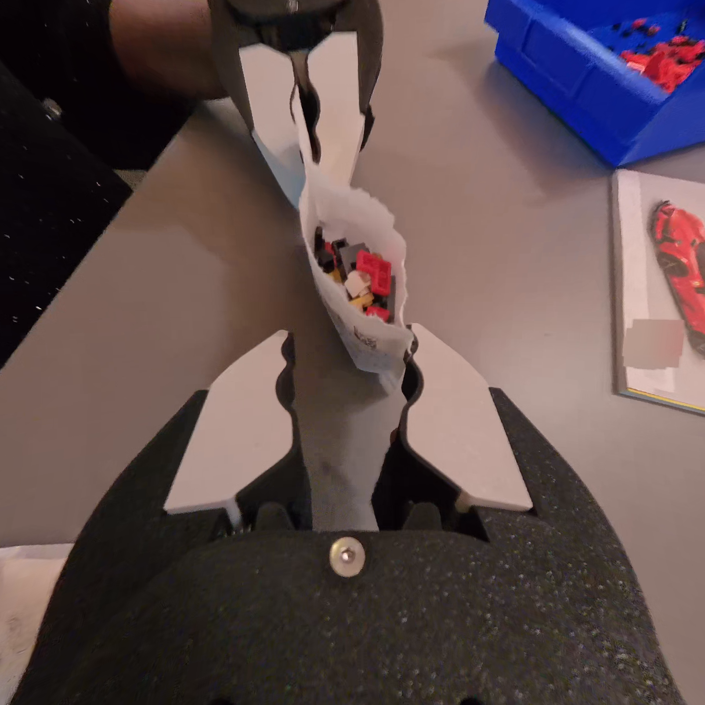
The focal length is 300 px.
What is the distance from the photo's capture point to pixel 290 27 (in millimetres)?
156

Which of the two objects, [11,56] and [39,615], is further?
[11,56]

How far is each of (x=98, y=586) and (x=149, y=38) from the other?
1.207 feet

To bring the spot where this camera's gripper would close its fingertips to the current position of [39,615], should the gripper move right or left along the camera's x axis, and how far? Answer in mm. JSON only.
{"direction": "left", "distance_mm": 135}

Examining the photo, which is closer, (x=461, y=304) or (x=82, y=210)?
(x=461, y=304)

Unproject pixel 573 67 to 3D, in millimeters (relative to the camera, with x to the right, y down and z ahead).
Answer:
(169, -218, 227)

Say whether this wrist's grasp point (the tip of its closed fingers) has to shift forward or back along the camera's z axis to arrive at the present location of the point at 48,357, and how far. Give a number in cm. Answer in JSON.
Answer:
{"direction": "forward", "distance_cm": 5.0}

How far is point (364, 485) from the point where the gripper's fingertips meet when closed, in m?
0.088

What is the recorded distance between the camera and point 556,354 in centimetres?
19.4

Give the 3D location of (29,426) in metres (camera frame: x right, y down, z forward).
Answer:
(-0.195, 0.045, 0.178)

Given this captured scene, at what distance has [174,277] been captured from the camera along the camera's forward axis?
21.6 centimetres

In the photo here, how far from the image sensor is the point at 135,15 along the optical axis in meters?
0.234

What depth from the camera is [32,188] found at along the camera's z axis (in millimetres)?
201

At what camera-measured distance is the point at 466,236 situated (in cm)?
22.8

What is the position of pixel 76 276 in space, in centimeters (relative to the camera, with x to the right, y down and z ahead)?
(-20.1, -5.5, 21.6)

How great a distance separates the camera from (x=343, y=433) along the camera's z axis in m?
0.177

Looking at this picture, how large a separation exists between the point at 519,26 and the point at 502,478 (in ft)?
1.238

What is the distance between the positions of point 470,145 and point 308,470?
299 mm

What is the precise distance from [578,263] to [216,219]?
10.99 inches

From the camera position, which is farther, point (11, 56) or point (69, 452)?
point (11, 56)

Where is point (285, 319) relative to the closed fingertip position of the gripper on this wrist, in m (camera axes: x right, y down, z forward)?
(-0.045, -0.013, 0.060)

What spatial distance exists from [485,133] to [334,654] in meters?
0.353

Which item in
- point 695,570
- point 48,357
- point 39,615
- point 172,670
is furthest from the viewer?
point 48,357

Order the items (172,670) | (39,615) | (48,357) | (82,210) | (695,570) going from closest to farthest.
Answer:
(172,670) → (39,615) → (695,570) → (48,357) → (82,210)

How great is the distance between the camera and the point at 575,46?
0.719ft

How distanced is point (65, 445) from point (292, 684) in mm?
212

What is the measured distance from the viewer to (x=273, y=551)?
0.050 meters
